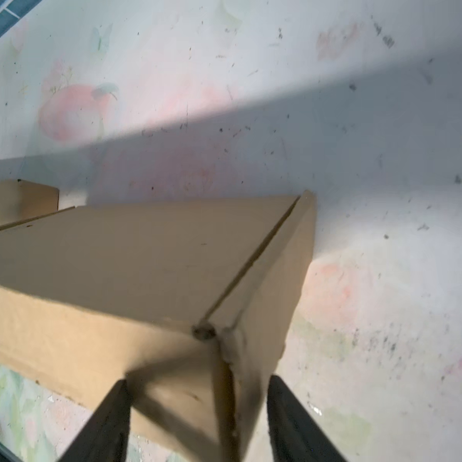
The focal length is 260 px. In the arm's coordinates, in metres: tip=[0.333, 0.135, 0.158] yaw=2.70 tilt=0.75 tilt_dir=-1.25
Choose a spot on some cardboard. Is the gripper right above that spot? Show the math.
Cardboard: pixel (59, 323)
Spot straight below the gripper: (192, 391)
Error right in the picture ≈ -0.051 m
Error up in the picture ≈ 0.020 m
Picture right, in the arm's axes = (cos(yaw), sin(yaw)) = (cos(2.70), sin(2.70)) = (-0.904, 0.427)
Picture up, in the arm's axes = (-sin(yaw), cos(yaw)) = (-0.427, -0.904)
Move = error right × picture right + error up × picture up = -0.051 × (-0.904, 0.427) + 0.020 × (-0.427, -0.904) = (0.038, -0.040) m
New position = tip + move = (0.333, 0.135) + (0.038, -0.040) = (0.371, 0.095) m
Distance to move = √(0.038² + (-0.040)²) = 0.055 m
Lined up (within 0.02 m)? 0.055 ≥ 0.02, so no
